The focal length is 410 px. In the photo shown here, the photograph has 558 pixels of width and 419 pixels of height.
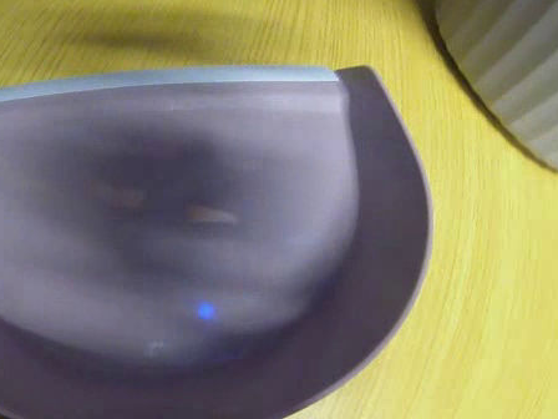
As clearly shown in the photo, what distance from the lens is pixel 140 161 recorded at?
0.472 feet

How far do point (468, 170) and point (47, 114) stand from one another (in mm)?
208

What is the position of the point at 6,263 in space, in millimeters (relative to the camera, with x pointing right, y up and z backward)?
(-101, -24, -123)

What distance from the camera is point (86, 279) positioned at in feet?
0.43

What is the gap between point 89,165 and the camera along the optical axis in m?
0.14

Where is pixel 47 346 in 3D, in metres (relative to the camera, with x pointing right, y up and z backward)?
(-0.080, -0.058, -0.118)

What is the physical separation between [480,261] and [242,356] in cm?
13.0

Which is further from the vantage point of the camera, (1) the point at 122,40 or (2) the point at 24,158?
(1) the point at 122,40

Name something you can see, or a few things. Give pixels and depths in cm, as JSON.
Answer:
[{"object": "empty pan", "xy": [156, 222], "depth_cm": 14.1}]

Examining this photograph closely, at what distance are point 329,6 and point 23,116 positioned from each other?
0.20 meters

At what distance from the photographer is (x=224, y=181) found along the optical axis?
0.15 metres

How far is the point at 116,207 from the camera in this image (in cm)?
13.9

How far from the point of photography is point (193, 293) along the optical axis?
13.8 centimetres

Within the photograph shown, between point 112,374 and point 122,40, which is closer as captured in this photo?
point 112,374

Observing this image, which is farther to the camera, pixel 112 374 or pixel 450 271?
pixel 450 271

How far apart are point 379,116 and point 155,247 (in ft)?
0.35

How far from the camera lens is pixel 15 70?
0.545ft

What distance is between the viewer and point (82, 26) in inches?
7.24
